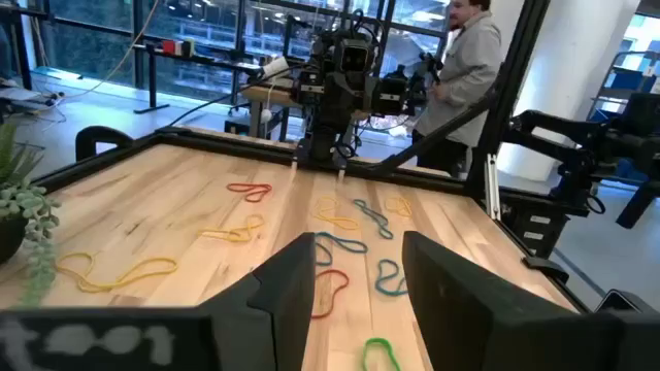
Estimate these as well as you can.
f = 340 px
Suppose the planner mirrors the frame horizontally. Which side, left or right, holds the yellow strip located at (88, 287)? -> right
Treating the picture as a map oriented with north at the top, which is further south: the small potted plant located at (28, 221) or the yellow strip located at (88, 287)? -> the yellow strip
